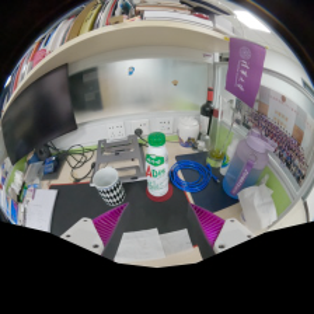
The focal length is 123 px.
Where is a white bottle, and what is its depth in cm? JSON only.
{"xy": [157, 166], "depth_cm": 28.7}
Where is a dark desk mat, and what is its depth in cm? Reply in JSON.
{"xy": [157, 213], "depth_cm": 32.0}
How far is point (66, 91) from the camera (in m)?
0.331
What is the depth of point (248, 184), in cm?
24.9
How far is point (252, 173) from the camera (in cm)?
23.0
